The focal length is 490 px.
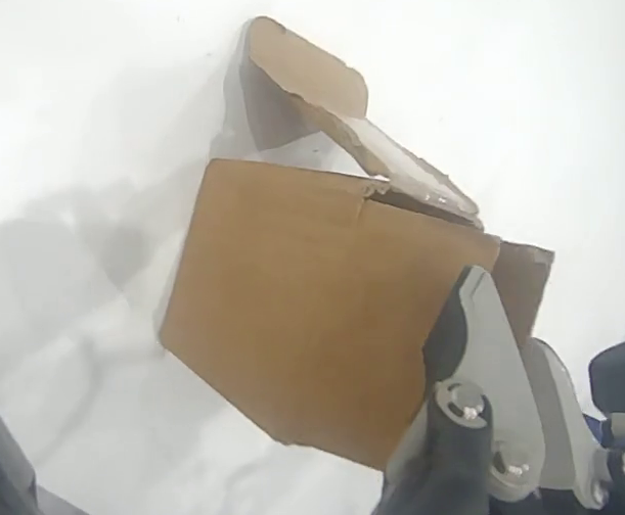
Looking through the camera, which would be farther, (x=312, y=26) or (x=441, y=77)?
(x=441, y=77)

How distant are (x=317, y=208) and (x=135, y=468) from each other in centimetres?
14.7

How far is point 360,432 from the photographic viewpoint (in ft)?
0.51

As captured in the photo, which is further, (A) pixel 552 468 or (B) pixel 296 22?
(B) pixel 296 22

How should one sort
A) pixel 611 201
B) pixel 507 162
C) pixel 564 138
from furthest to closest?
pixel 611 201
pixel 564 138
pixel 507 162

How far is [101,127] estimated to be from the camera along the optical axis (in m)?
0.16

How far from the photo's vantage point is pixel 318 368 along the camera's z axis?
16.1 cm

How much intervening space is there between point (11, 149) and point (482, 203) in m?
0.30

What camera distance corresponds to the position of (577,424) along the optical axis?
6.66 inches

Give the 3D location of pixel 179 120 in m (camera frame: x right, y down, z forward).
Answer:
(-0.051, -0.054, 0.184)

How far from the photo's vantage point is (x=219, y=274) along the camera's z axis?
0.18 m

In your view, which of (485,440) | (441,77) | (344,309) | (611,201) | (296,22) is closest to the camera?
(485,440)

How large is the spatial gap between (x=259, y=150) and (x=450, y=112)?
141 mm

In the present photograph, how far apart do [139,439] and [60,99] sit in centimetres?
14.8

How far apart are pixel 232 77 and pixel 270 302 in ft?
0.31

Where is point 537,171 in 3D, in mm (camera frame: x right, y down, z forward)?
(163, -64, 397)

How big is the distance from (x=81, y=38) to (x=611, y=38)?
1.409ft

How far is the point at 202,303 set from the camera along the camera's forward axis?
189mm

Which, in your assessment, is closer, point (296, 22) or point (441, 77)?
point (296, 22)

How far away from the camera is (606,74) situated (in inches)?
17.23

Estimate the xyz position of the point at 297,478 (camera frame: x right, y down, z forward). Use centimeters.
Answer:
(-0.9, 13.1, 29.6)

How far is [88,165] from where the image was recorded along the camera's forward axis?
0.537ft

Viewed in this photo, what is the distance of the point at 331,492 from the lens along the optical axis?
324 millimetres
